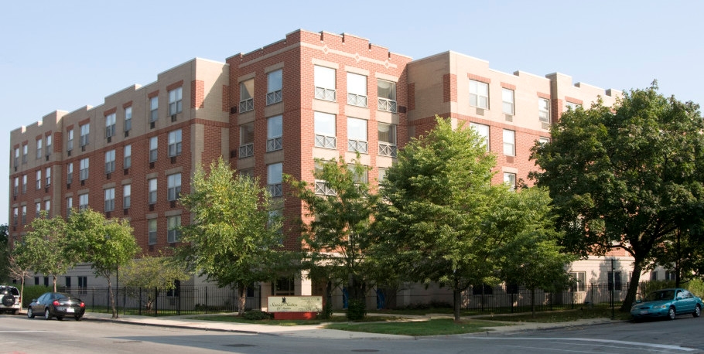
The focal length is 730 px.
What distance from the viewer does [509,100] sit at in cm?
4669

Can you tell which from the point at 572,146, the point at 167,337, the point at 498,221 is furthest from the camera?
the point at 572,146

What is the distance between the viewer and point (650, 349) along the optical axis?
20250 mm

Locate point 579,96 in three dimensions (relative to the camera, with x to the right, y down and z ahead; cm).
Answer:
(1587, -563, 5078)

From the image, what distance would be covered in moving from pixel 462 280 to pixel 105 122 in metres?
33.1

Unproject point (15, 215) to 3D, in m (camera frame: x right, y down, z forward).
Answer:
(-31.64, 3.60, 68.44)

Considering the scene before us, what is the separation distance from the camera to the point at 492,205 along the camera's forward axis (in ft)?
101

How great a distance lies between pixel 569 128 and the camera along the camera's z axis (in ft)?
123

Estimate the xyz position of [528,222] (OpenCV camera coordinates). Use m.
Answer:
(7.34, 1.92, 30.39)

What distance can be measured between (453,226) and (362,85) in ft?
51.2

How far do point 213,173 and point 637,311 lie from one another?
20.8 metres

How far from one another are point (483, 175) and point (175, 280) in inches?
907

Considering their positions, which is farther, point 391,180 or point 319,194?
point 319,194

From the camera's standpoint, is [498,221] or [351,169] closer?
[498,221]

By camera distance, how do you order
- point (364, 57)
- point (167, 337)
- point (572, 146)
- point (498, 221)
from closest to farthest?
point (167, 337), point (498, 221), point (572, 146), point (364, 57)

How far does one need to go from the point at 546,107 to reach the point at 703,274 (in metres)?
14.4

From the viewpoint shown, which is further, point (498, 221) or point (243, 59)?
point (243, 59)

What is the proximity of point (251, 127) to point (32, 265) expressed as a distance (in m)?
19.0

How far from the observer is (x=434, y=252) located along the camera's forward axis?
97.9 ft

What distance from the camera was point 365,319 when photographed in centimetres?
3369

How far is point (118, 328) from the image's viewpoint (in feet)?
99.5

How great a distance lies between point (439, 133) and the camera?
3145 cm

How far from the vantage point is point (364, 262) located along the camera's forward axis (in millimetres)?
33844
